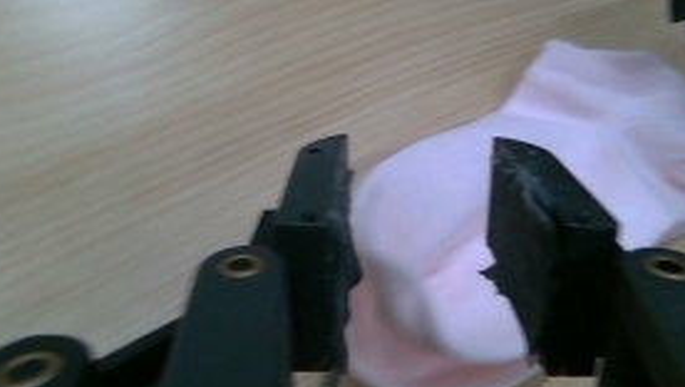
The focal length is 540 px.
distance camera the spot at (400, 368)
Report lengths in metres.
That's 0.16m.
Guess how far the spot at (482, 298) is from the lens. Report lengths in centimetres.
Maybe 16cm.
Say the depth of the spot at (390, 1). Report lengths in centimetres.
I'd say 25cm.
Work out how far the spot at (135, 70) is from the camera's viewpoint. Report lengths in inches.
About 8in.
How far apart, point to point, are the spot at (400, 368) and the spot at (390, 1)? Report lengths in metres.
My estimate is 0.17m.
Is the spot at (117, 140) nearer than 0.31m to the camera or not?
yes
